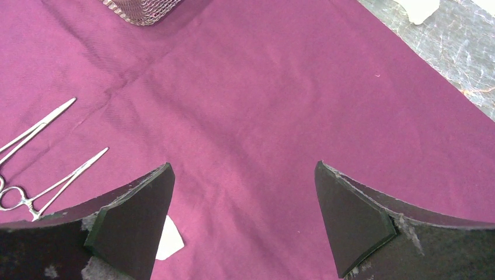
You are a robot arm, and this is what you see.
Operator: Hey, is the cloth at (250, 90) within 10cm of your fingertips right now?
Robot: no
